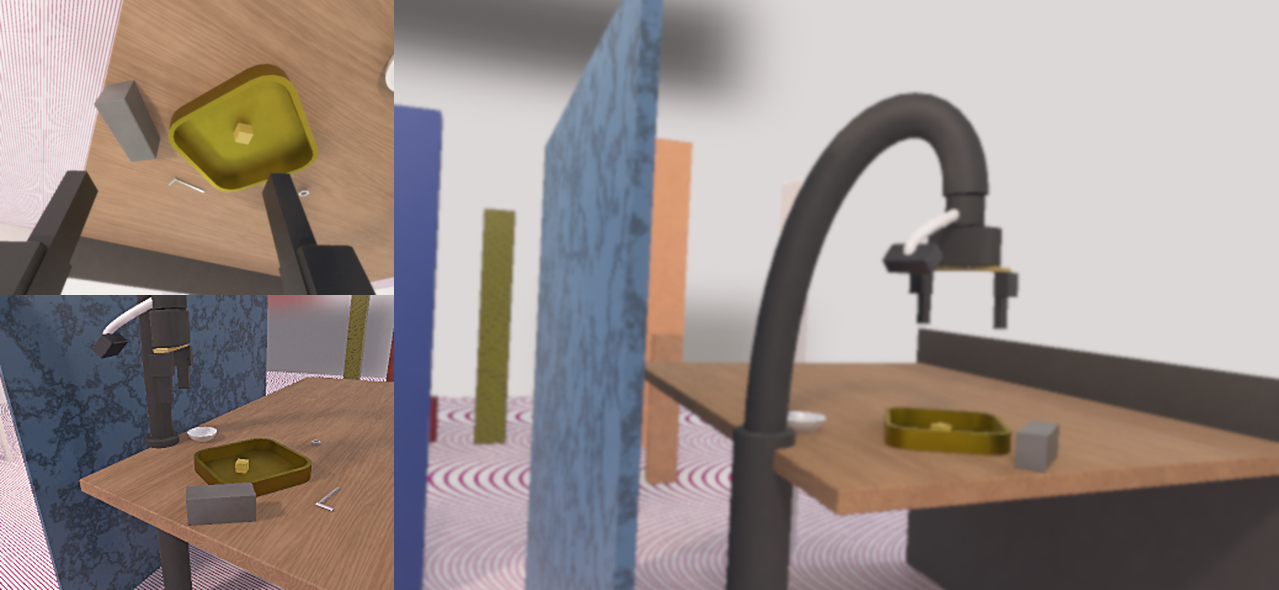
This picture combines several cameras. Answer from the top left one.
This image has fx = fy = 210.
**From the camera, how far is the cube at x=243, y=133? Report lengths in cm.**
30.5 centimetres

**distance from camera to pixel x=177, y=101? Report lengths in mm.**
298 millimetres

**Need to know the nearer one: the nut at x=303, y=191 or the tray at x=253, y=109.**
the tray

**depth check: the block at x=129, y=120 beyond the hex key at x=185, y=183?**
no

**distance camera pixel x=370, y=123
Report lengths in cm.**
31.8 centimetres

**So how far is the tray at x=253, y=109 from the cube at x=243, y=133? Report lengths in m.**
0.037 metres

